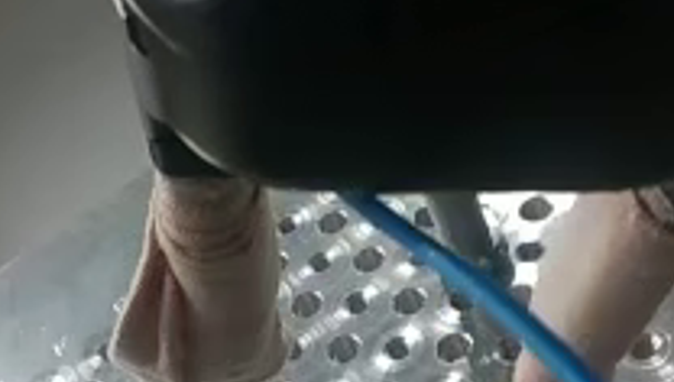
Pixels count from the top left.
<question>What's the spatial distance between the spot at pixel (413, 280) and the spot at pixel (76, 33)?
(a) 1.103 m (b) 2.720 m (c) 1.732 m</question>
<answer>c</answer>
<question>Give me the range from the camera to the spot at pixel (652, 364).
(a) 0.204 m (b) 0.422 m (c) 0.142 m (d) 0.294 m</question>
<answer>a</answer>
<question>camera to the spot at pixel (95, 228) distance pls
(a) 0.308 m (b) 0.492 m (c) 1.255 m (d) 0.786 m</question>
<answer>a</answer>
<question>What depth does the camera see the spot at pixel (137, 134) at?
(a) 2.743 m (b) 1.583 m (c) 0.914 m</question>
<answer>b</answer>
